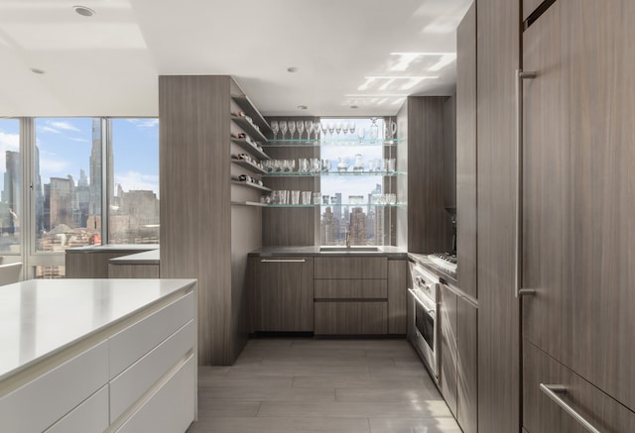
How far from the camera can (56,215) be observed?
488 centimetres

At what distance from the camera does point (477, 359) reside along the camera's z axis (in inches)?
74.0

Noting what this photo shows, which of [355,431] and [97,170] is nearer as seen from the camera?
[355,431]

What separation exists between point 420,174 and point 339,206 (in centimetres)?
116

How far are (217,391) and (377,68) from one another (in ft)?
9.53

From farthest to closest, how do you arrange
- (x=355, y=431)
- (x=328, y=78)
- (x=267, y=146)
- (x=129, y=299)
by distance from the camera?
(x=267, y=146)
(x=328, y=78)
(x=355, y=431)
(x=129, y=299)

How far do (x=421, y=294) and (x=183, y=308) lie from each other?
198cm

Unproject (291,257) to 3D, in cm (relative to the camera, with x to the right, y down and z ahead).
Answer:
(-28, 44, 394)

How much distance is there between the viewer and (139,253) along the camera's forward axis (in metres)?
4.19

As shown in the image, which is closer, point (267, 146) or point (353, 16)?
point (353, 16)

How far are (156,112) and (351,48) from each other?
284 cm

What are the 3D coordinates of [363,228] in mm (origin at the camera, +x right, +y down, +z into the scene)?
(591, 152, 4707)

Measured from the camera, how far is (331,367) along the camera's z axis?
3242 millimetres

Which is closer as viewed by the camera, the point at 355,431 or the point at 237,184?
the point at 355,431

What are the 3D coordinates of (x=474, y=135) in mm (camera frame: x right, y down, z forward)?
(826, -427, 1931)

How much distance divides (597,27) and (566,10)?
0.19 metres

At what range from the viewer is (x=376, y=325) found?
3.91 metres

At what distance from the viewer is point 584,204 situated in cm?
100

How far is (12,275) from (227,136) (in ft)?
8.34

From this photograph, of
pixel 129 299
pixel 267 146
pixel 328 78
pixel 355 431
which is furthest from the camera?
pixel 267 146

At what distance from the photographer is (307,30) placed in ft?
8.05

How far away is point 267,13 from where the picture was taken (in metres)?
2.25

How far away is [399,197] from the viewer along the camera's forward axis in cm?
442
